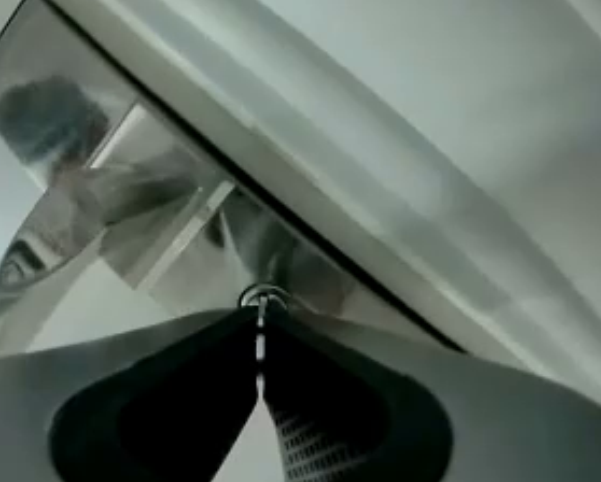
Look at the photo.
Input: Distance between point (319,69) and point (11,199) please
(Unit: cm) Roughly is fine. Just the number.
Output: 17
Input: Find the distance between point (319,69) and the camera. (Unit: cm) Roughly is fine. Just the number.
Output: 9
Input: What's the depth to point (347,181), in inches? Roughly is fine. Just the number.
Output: 4
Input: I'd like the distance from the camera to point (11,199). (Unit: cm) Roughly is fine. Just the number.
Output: 13
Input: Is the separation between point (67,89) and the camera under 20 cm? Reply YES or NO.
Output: YES
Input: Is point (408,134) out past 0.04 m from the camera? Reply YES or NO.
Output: YES
